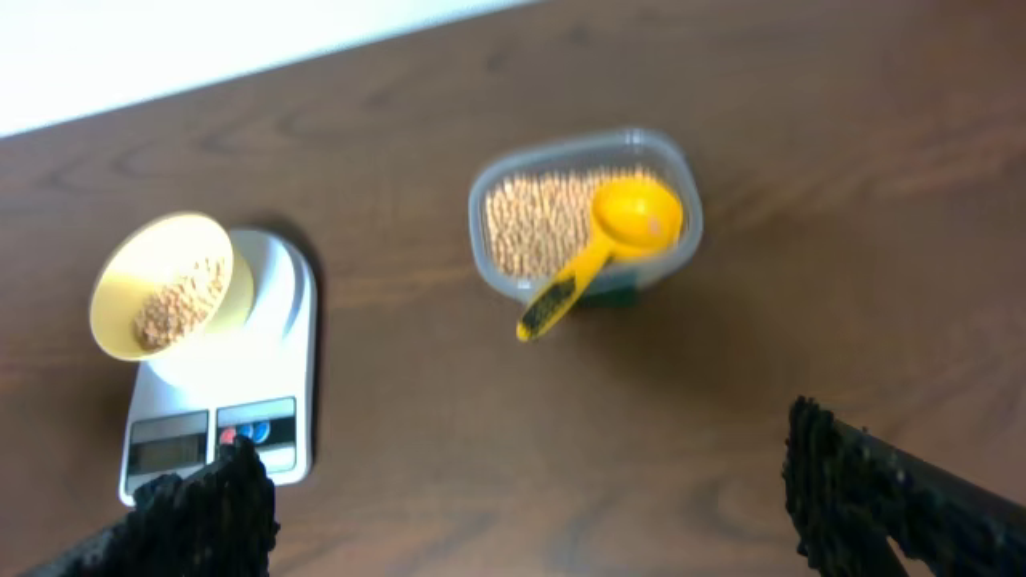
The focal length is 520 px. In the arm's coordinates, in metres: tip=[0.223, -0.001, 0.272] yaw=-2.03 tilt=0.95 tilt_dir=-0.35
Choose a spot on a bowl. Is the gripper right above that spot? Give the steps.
Bowl: pixel (629, 146)
Where the gripper would land: (574, 551)
Offset right in the image ≈ 0.059 m
Offset up in the image ≈ 0.267 m
Image right, in the arm's axes = (cos(yaw), sin(yaw)) = (cos(-2.03), sin(-2.03)) = (-0.443, -0.896)
Image up, in the arm's axes = (-sin(yaw), cos(yaw)) = (0.896, -0.443)
Move = offset right × image right + offset up × image up = 0.059 × (-0.443, -0.896) + 0.267 × (0.896, -0.443) = (0.213, -0.171) m
New position = tip + move = (0.223, -0.001) + (0.213, -0.171) = (0.436, -0.172) m
Distance to move = √(0.213² + (-0.171)²) = 0.273 m
Lined up (within 0.02 m)? 0.273 ≥ 0.02, so no
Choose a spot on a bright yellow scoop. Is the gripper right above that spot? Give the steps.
Bright yellow scoop: pixel (635, 209)
Where the gripper would land: (574, 551)
Offset right in the image ≈ 0.059 m
Offset up in the image ≈ 0.221 m
Image right, in the arm's axes = (cos(yaw), sin(yaw)) = (cos(-2.03), sin(-2.03)) = (-0.443, -0.896)
Image up, in the arm's axes = (-sin(yaw), cos(yaw)) = (0.896, -0.443)
Move = offset right × image right + offset up × image up = 0.059 × (-0.443, -0.896) + 0.221 × (0.896, -0.443) = (0.172, -0.151) m
New position = tip + move = (0.223, -0.001) + (0.172, -0.151) = (0.395, -0.152) m
Distance to move = √(0.172² + (-0.151)²) = 0.229 m
Lined up (within 0.02 m)? 0.229 ≥ 0.02, so no
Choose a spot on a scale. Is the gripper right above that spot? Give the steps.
Scale: pixel (230, 390)
Where the gripper would land: (574, 551)
Offset right in the image ≈ -0.263 m
Offset up in the image ≈ 0.112 m
Image right, in the arm's axes = (cos(yaw), sin(yaw)) = (cos(-2.03), sin(-2.03)) = (-0.443, -0.896)
Image up, in the arm's axes = (-sin(yaw), cos(yaw)) = (0.896, -0.443)
Move = offset right × image right + offset up × image up = -0.263 × (-0.443, -0.896) + 0.112 × (0.896, -0.443) = (0.217, 0.186) m
New position = tip + move = (0.223, -0.001) + (0.217, 0.186) = (0.440, 0.185) m
Distance to move = √(0.217² + 0.186²) = 0.286 m
Lined up (within 0.02 m)? 0.286 ≥ 0.02, so no
